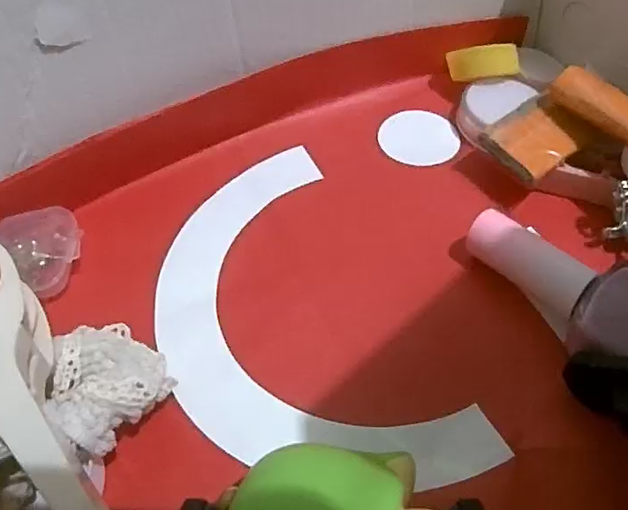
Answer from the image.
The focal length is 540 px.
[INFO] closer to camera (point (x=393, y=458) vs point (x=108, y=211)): point (x=393, y=458)
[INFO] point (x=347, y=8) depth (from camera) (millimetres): 191
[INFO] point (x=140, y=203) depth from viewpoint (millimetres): 194
